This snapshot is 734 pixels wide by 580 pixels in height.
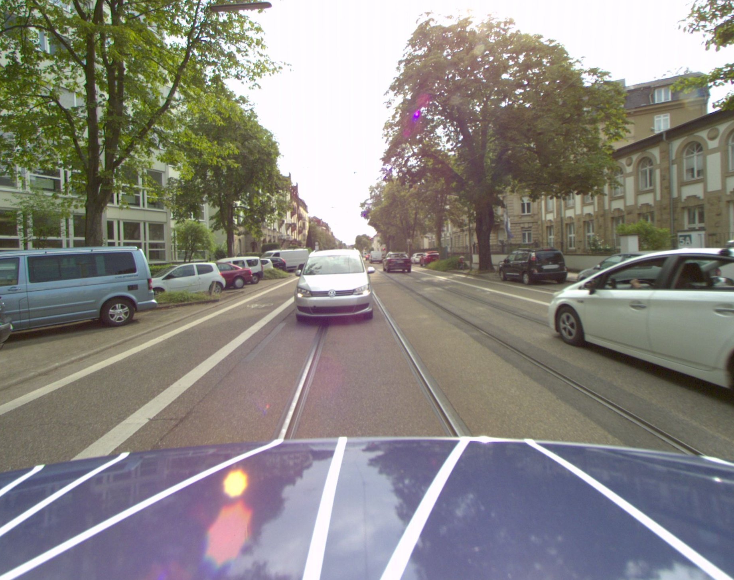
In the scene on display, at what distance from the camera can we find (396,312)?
10.2m

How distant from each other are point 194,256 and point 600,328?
30480 millimetres

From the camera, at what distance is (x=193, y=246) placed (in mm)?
28284

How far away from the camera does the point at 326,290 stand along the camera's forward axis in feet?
26.2

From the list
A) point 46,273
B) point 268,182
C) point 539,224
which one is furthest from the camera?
point 539,224

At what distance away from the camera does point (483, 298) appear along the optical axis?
42.0 feet

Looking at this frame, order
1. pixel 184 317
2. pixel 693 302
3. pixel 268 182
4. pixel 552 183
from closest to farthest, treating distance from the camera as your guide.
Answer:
pixel 693 302, pixel 184 317, pixel 552 183, pixel 268 182

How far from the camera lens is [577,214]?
101 feet

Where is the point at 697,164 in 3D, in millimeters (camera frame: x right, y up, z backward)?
(17879, 6899, -20494)

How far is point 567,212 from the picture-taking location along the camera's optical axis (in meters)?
32.2

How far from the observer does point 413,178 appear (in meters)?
26.8

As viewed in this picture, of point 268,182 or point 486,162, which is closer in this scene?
point 268,182

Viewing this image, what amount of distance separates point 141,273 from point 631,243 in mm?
19523

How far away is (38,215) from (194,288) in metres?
7.57

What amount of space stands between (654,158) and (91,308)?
29.5 meters

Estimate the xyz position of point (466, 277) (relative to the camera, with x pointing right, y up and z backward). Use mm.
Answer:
(6052, 825, -22880)

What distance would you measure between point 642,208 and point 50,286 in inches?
1185

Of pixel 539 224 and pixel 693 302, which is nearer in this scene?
pixel 693 302

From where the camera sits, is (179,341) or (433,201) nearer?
(179,341)

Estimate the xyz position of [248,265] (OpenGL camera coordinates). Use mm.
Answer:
(-6988, 1460, -20756)

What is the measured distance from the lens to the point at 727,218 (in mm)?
19150

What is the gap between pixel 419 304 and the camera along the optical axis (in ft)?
38.2

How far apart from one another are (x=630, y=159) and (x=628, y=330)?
85.9 feet
